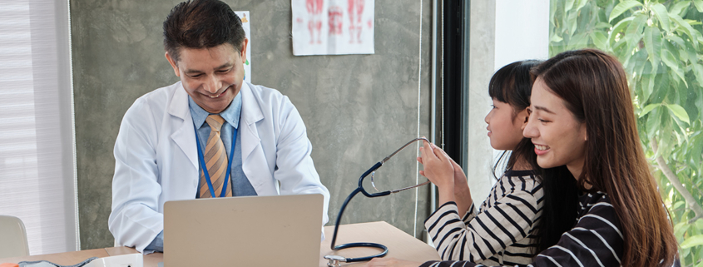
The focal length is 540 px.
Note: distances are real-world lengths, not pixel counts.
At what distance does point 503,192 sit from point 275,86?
1714 millimetres

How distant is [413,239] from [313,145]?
52.6 inches

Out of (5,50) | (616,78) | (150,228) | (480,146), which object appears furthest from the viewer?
(480,146)

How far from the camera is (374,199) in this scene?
324cm

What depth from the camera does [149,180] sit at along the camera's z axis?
1.71m

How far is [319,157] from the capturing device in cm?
303

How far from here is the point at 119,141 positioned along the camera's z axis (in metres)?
1.76

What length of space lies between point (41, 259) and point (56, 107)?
44.8 inches

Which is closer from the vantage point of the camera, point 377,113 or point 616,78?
point 616,78

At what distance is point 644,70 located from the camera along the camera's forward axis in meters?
2.00

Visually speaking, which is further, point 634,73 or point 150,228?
point 634,73

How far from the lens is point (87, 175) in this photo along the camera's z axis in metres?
2.57

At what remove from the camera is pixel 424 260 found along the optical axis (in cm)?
155

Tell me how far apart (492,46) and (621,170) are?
5.98 feet

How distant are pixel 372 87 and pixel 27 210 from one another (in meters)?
1.82

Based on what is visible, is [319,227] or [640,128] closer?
[319,227]

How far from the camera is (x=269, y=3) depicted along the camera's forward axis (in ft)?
9.21

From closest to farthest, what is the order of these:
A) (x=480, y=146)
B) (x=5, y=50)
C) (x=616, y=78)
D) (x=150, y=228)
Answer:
(x=616, y=78) < (x=150, y=228) < (x=5, y=50) < (x=480, y=146)

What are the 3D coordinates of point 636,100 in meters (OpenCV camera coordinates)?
(1.08, -0.13, 2.04)

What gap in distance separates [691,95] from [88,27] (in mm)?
2481

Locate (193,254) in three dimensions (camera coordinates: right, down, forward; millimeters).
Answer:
(-342, 261, 1171)

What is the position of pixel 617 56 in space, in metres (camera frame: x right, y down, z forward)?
(1.03, -0.30, 2.09)

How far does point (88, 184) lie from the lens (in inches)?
102
